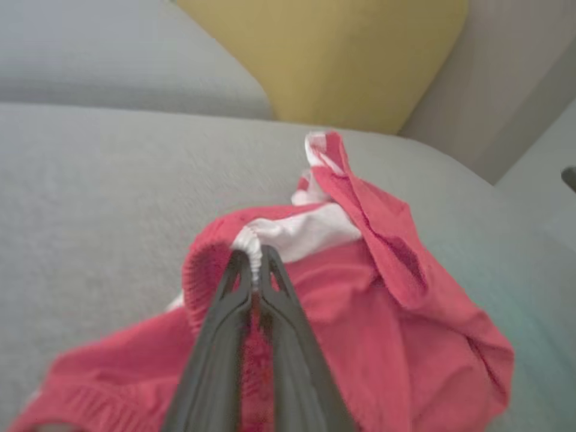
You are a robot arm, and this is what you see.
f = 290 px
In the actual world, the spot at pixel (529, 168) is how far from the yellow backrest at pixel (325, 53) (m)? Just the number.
0.599
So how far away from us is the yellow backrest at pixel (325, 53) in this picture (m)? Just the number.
0.558
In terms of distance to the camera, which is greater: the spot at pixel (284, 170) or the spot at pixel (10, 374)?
spot at pixel (284, 170)
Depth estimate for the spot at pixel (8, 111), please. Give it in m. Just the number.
0.218
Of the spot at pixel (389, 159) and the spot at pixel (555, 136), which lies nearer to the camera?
spot at pixel (389, 159)
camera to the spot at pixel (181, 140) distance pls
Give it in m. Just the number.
0.277
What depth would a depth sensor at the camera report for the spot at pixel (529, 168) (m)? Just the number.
0.779
